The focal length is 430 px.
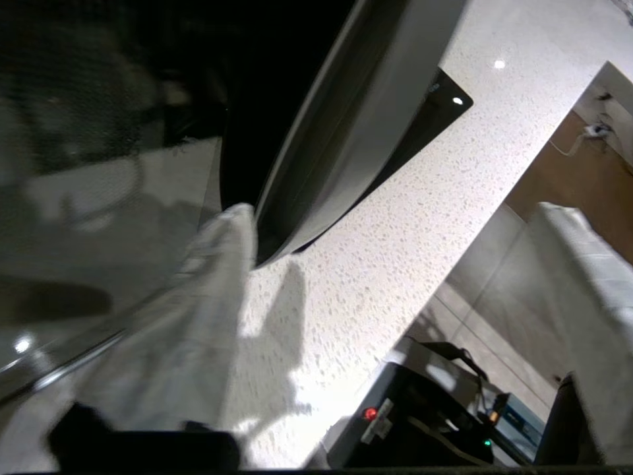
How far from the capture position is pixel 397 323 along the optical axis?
332mm

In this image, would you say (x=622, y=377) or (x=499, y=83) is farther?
(x=499, y=83)

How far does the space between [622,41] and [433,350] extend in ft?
2.45

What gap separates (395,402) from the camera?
936 mm

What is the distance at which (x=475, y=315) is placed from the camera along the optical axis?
1321mm

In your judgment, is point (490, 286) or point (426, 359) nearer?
point (426, 359)

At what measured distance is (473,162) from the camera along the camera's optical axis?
0.44 meters

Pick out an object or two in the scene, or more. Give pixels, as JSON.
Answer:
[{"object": "handle", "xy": [355, 132]}]

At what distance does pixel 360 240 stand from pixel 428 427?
76.6 centimetres

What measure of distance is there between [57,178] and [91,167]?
22mm

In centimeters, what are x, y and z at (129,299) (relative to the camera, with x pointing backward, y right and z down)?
(-28.2, -11.8, 3.9)

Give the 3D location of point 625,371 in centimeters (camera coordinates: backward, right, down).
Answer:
(-7.5, 5.9, 2.6)

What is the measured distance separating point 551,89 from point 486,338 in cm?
93.3

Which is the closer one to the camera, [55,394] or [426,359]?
[55,394]

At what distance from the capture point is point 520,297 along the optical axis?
141.2cm

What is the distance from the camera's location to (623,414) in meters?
0.07

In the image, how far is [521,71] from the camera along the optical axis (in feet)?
1.79

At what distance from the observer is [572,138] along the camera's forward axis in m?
1.84
